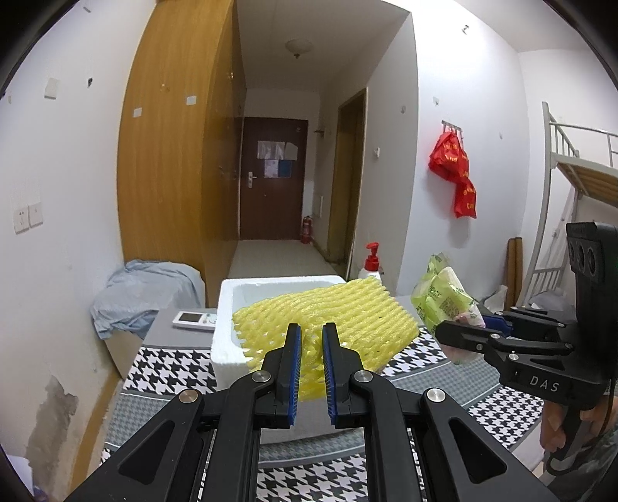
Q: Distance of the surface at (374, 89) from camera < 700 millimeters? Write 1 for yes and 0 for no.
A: 0
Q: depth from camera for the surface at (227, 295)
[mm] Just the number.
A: 284
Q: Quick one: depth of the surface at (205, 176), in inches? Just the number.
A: 49.7
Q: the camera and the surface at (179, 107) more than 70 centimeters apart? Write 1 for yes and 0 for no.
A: 1
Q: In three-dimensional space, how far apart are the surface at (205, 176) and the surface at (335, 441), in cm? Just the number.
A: 144.6
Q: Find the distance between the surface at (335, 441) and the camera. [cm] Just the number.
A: 25.4
